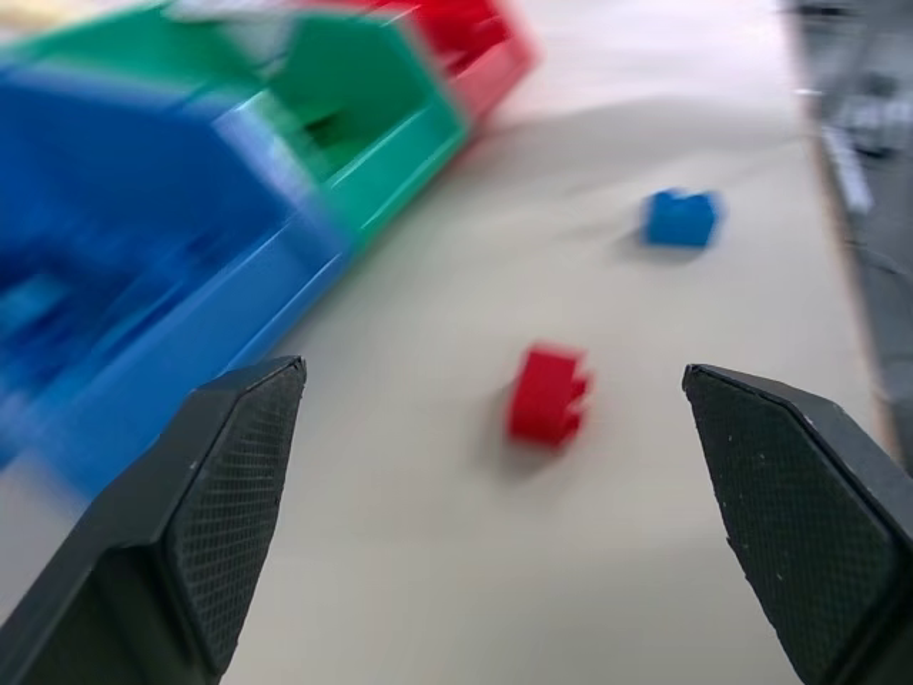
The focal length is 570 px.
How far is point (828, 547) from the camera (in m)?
0.07
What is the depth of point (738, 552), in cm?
8.3
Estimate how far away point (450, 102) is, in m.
0.30
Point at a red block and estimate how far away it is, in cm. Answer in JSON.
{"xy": [547, 414], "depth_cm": 18.3}
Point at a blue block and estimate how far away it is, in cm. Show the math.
Location: (679, 220)
Edges: (647, 216), (717, 221)
Span in pixels = sqrt((717 - 647)^2 + (221 - 216)^2) = 70 px
Real span ≈ 3.1 cm
Depth = focal length * real span / span in pixels = 570 * 3.1 / 70 = 25.2 cm
